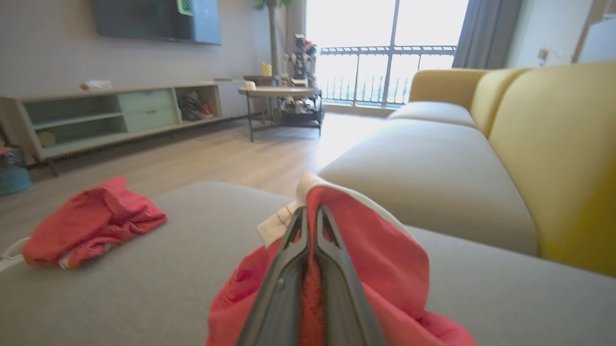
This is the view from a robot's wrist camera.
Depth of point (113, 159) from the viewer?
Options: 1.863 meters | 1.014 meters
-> 1.863 meters
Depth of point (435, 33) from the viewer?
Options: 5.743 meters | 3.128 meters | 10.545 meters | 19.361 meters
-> 3.128 meters
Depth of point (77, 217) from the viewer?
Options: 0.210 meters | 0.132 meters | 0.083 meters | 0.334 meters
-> 0.334 meters
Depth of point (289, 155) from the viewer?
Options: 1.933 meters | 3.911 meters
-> 1.933 meters
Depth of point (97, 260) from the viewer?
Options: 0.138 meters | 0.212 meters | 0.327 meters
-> 0.327 meters
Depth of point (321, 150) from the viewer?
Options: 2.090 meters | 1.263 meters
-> 2.090 meters
